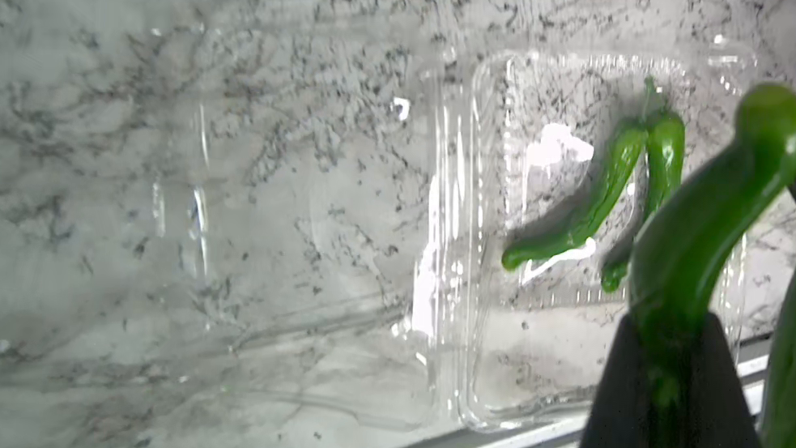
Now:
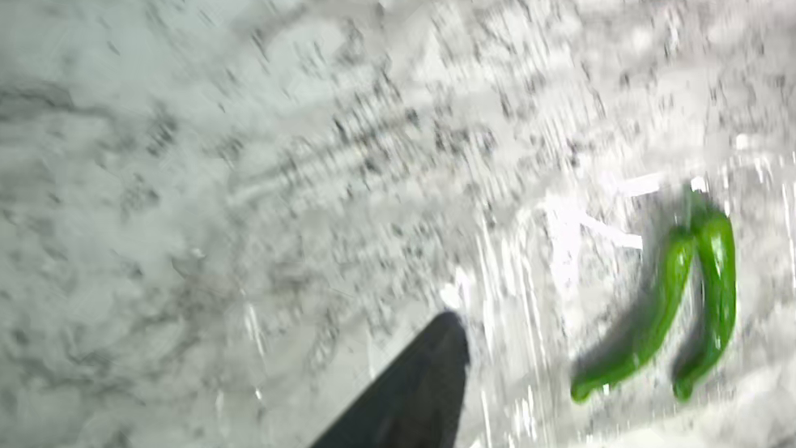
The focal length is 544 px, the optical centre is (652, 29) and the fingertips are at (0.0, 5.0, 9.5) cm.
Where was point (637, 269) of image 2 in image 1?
[586, 156]
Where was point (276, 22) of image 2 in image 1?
out of view
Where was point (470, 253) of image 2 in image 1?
[426, 103]
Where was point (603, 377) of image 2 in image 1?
[535, 251]
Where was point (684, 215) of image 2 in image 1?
[640, 111]
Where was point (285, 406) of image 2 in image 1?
[221, 208]
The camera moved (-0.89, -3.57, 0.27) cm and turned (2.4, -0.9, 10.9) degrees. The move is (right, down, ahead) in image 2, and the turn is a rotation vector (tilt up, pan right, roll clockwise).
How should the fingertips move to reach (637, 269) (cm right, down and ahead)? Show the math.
Same point in image 1: (586, 156)
Lens distortion: small, but non-square pixels can throw off triangulation
Depth by eye ~ 28.0 cm
Right of the camera ~ -0.8 cm
Down from the camera ~ 11.6 cm
Offset = (right, down, depth) - fingertips = (-0.8, 11.6, 28.0) - (0.0, 5.0, 9.5) = (-0.8, 6.6, 18.5) cm
Would the fingertips close on that exact spot? no
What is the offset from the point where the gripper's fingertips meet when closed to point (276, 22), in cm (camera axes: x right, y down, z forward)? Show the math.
Same point in image 1: out of view, so can't triangulate
Depth by eye ~ 22.5 cm
Right of the camera = (x - centre x) * depth / focal length = (276 - 652) * 22.5 / 544 = -15.6 cm
Down from the camera = (y - centre y) * depth / focal length = (22 - 29) * 22.5 / 544 = -0.3 cm
Offset = (right, down, depth) - fingertips = (-15.6, -0.3, 22.5) - (0.0, 5.0, 9.5) = (-15.6, -5.3, 13.0) cm
Would the fingertips close on that exact spot? no
